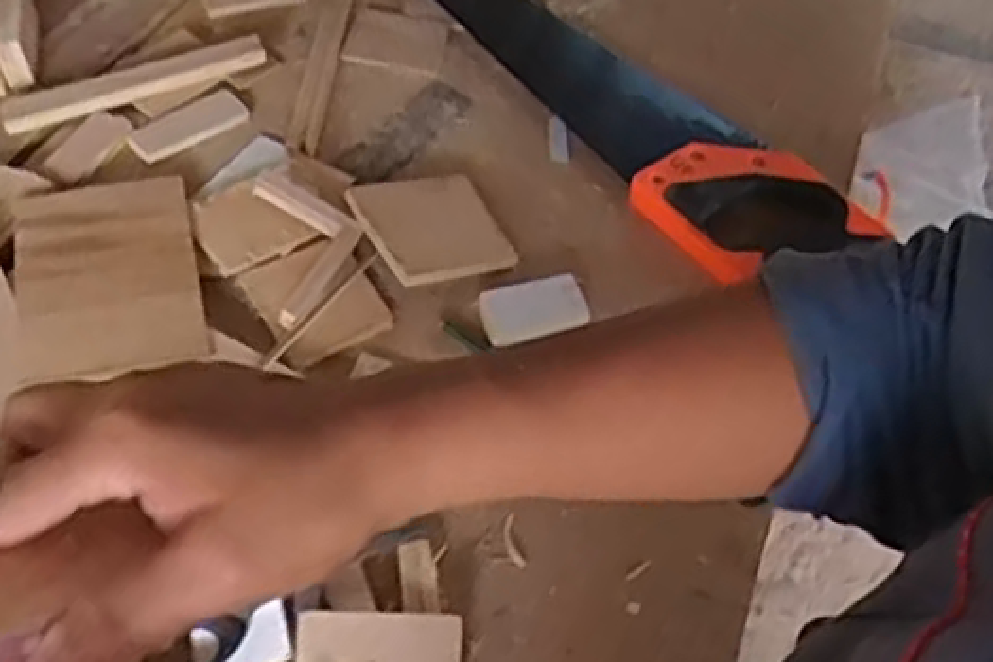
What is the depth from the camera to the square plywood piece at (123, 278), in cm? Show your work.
Edge pixels: (90, 186), (120, 374)
True size across the line of sight ≈ 11.4 cm
Size in pixels = √((120 - 90)² + (374 - 186)²) = 190 px
Focal length ≈ 1070 px
Distance = focal length · true size / size in pixels = 1070 · 11.4 / 190 = 64.2 cm
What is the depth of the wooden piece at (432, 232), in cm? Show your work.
Edge pixels: (345, 194), (518, 260)
True size across the line of sight ≈ 11.7 cm
Size in pixels = √((518 - 345)² + (260 - 194)²) = 185 px
Distance = focal length · true size / size in pixels = 1070 · 11.7 / 185 = 67.7 cm
